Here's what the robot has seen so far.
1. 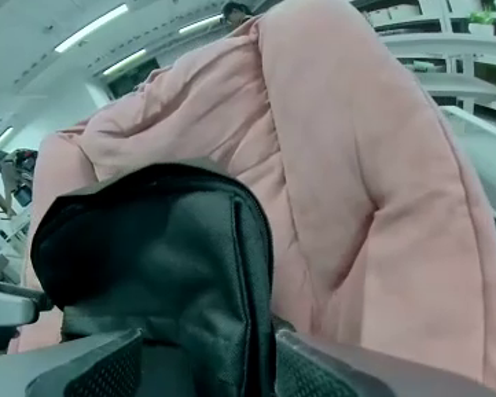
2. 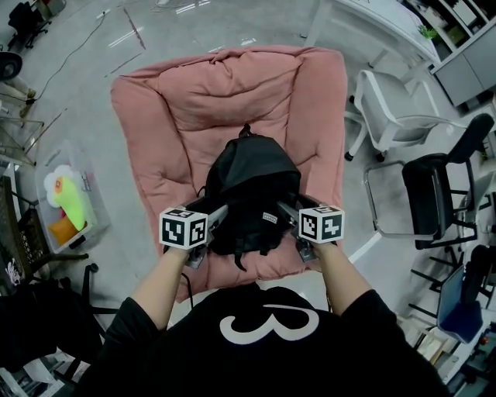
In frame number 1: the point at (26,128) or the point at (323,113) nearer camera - The point at (323,113)
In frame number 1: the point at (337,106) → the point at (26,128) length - 5.76 m
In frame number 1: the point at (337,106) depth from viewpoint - 0.21 m
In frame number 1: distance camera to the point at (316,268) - 0.25 m
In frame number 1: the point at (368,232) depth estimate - 0.19 m
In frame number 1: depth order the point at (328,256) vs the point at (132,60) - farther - The point at (132,60)
